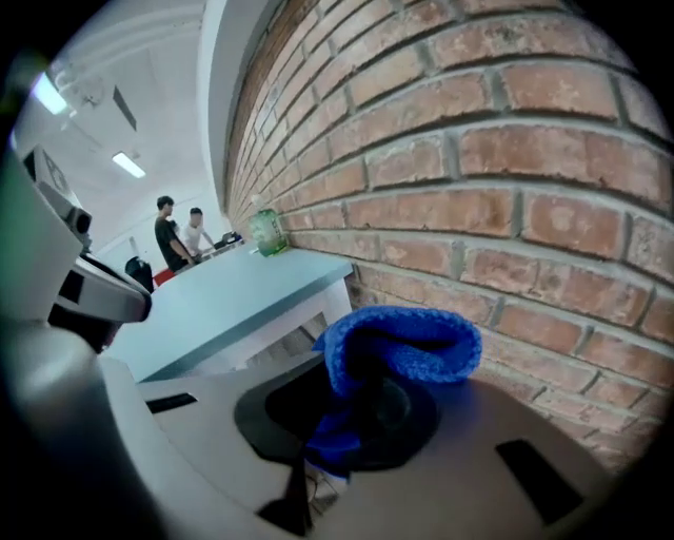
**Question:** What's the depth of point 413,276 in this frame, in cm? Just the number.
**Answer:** 22.6

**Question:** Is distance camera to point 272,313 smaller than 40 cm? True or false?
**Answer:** true

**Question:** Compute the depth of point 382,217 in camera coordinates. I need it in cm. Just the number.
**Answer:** 22.4

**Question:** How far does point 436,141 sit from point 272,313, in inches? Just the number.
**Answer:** 12.0

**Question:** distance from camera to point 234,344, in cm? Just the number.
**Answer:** 20.1

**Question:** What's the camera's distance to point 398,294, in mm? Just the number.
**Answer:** 265

